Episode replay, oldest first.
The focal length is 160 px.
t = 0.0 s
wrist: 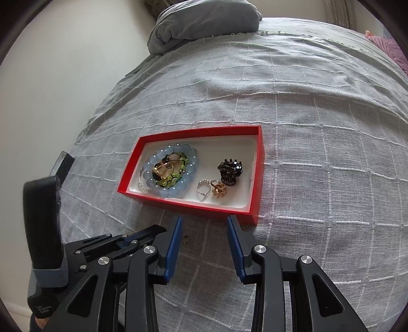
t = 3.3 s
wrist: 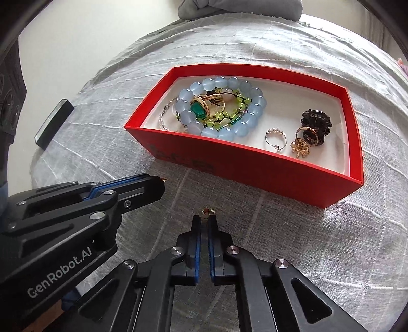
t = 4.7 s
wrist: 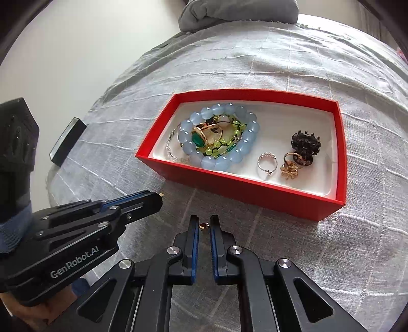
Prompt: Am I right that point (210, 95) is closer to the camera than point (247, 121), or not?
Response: No.

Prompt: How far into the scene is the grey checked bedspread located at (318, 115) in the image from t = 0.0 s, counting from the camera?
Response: Roughly 18.6 centimeters from the viewpoint.

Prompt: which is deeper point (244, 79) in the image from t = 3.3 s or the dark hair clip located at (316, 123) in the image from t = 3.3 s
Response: Point (244, 79) in the image from t = 3.3 s lies farther out.

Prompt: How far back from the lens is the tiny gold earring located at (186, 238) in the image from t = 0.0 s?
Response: That's 18.9 centimeters.

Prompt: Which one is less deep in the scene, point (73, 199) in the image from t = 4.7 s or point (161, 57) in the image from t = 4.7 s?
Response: That's point (73, 199) in the image from t = 4.7 s.

